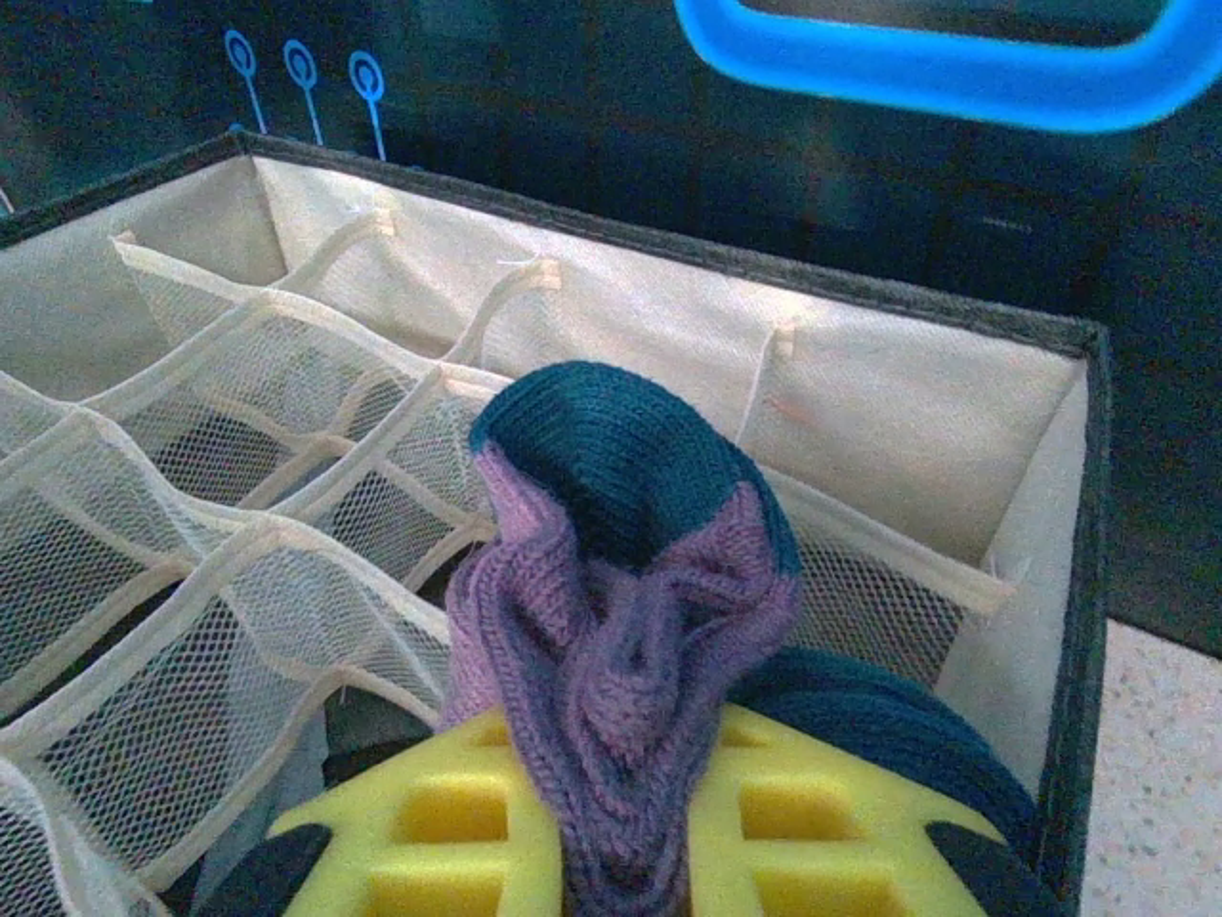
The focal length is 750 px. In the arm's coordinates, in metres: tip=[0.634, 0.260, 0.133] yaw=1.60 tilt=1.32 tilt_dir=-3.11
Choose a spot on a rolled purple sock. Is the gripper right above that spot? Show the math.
Rolled purple sock: at (621, 593)
Where the gripper would land: (624, 743)
Offset right in the image ≈ -0.001 m
Offset up in the image ≈ 0.008 m
Image right, in the arm's axes = (cos(yaw), sin(yaw)) = (cos(1.60), sin(1.60)) = (-0.029, 1.000)
Image up, in the arm's axes = (-sin(yaw), cos(yaw)) = (-1.000, -0.029)
Move = offset right × image right + offset up × image up = -0.001 × (-0.029, 1.000) + 0.008 × (-1.000, -0.029) = (-0.008, -0.001) m
New position = tip + move = (0.634, 0.260) + (-0.008, -0.001) = (0.626, 0.259) m
Distance to move = √((-0.008)² + (-0.001)²) = 0.008 m
Lined up (within 0.02 m)? 0.008 < 0.02, so yes
